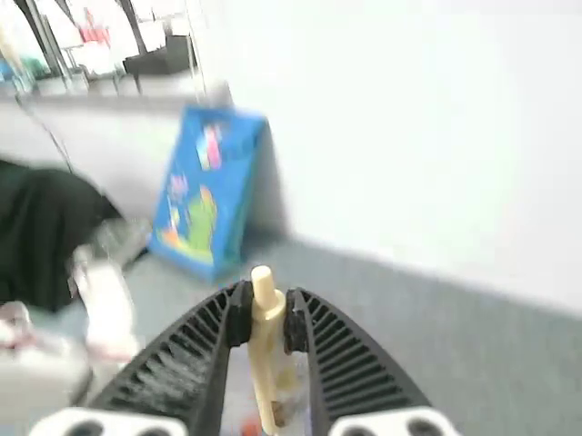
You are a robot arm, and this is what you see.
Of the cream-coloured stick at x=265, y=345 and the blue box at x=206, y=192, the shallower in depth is the cream-coloured stick.
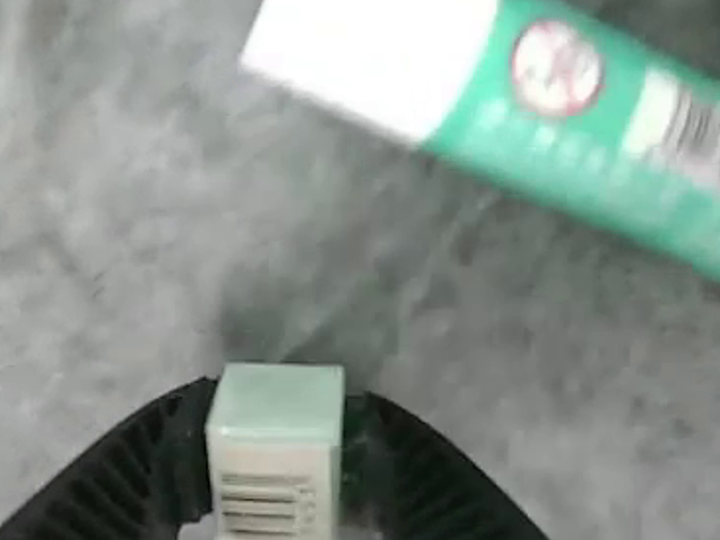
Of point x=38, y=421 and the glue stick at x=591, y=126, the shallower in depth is the glue stick at x=591, y=126.
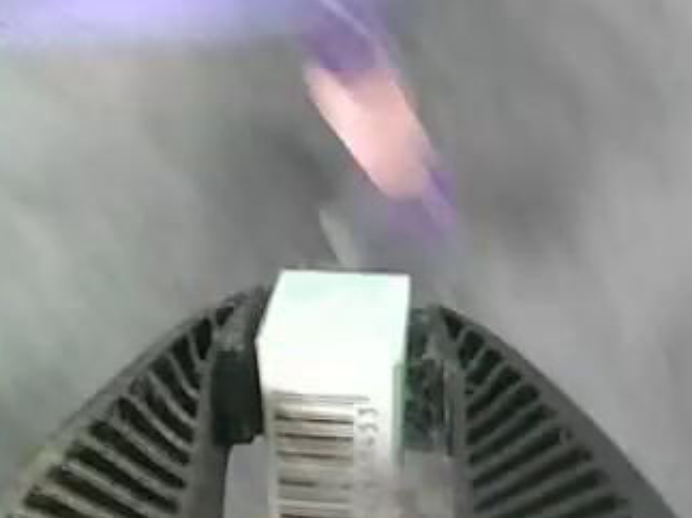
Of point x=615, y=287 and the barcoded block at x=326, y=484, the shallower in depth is the barcoded block at x=326, y=484.
